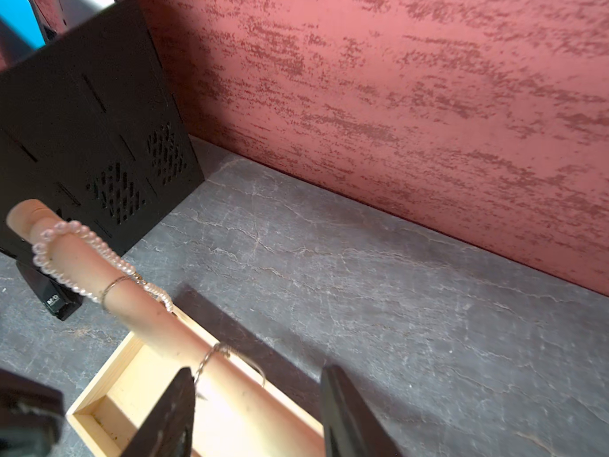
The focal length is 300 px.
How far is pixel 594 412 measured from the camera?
1.189ft

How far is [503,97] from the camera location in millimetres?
294

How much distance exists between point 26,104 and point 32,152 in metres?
0.045

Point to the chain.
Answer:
(203,363)

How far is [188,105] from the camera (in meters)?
0.504

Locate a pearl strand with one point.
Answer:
[67,248]

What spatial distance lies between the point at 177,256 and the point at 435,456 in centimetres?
37.4

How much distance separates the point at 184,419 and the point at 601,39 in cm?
33.4

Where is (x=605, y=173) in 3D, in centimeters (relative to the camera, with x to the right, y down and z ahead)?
(26.4, -4.7, 31.3)

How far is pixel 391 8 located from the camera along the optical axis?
0.882 feet

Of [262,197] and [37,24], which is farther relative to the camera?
[262,197]

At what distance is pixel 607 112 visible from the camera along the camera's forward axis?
0.274 m

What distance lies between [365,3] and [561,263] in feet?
1.207

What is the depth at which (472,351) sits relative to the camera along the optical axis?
38.4cm

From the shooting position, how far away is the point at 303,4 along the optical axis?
0.295 meters

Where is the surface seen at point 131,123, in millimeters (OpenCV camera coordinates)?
(-206, -116, 320)

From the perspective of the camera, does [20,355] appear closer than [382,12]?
No

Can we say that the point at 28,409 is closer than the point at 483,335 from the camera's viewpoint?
Yes

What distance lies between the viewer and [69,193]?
30.1 centimetres
